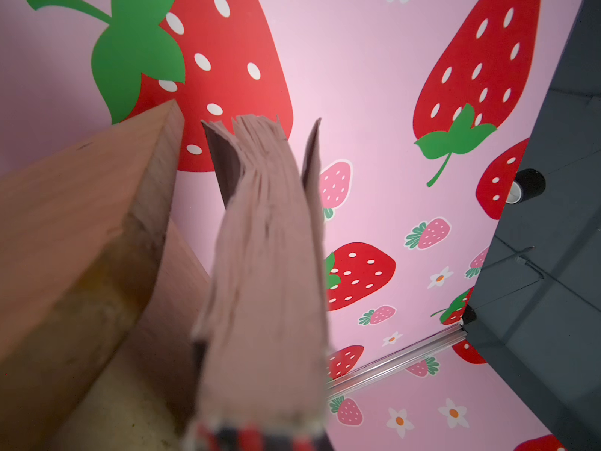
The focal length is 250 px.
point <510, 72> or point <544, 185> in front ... point <510, 72>
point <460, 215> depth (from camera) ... 500 millimeters
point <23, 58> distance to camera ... 174 millimeters
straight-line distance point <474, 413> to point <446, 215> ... 521 millimeters
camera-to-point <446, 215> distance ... 483 millimeters
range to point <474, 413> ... 667 millimeters
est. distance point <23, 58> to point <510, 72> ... 513 millimeters
